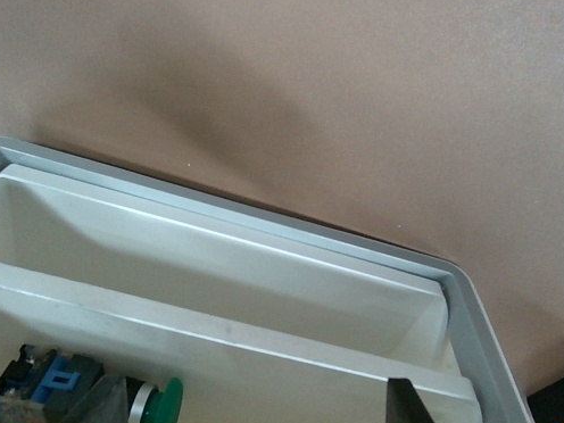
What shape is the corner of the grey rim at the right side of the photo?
The corner of the grey rim is rounded.

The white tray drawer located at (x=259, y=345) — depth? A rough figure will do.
About 7 inches from the camera.

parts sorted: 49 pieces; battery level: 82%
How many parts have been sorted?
49 pieces

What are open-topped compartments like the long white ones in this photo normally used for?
They are normally used for storing and sorting small items.

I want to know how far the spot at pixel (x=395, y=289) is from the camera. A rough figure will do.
The depth is 10 inches.

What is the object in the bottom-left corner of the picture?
It is a push-button switch with a green cap and a black and blue body.

